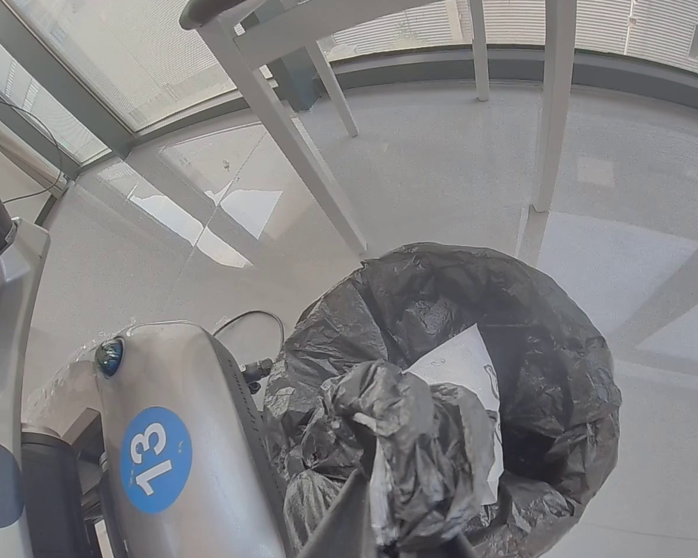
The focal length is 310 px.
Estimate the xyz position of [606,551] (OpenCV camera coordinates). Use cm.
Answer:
(31.1, 33.2, 20.2)

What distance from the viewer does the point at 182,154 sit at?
1.138 metres

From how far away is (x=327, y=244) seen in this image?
0.608 m

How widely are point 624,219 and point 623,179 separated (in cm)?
10.0

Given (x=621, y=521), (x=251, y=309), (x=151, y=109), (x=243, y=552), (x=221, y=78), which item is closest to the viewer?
(x=243, y=552)

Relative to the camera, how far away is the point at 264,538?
0.190 m

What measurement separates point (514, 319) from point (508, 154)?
0.500m

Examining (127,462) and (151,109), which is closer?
(127,462)

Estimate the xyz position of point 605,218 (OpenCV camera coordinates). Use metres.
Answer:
(0.425, -0.113, 0.405)

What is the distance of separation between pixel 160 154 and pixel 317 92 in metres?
0.842

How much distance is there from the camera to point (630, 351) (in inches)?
12.05

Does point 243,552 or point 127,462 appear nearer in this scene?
point 243,552

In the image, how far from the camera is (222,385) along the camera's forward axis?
11.06 inches

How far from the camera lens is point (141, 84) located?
3.905 ft

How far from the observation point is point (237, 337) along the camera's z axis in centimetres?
58.7

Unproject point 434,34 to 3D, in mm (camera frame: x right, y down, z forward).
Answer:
(210, -664, 684)

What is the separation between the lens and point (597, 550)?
208 millimetres

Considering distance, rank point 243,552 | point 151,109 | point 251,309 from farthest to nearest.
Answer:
point 151,109 → point 251,309 → point 243,552

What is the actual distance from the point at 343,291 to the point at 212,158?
0.983 m

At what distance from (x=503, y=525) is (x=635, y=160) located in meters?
0.668

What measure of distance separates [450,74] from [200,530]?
97.2cm

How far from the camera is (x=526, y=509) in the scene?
0.412 feet

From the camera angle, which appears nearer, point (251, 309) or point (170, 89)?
point (251, 309)
